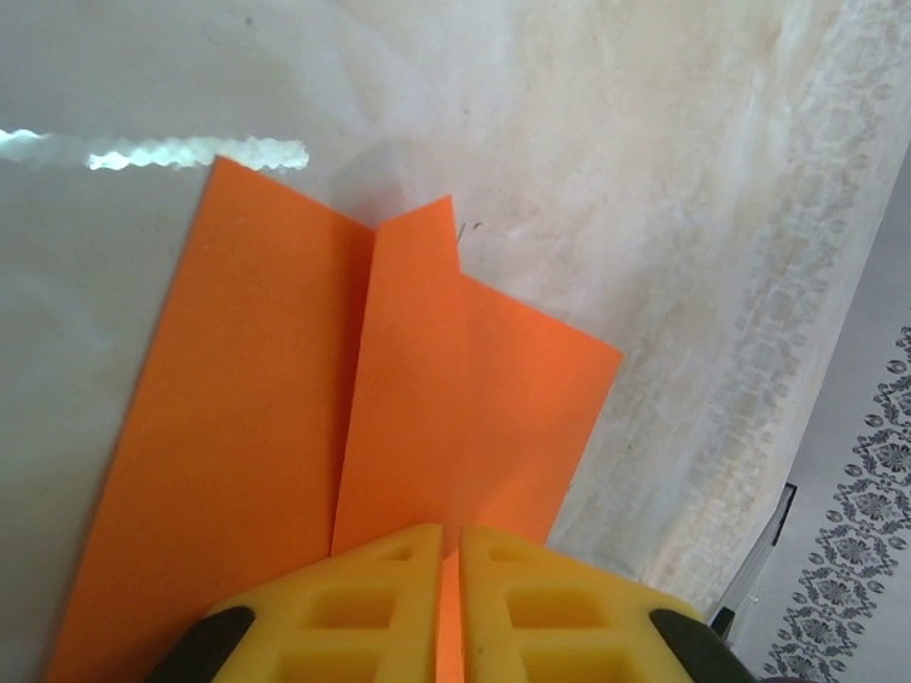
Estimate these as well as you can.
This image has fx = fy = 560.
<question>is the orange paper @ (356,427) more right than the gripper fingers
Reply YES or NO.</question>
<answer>NO</answer>
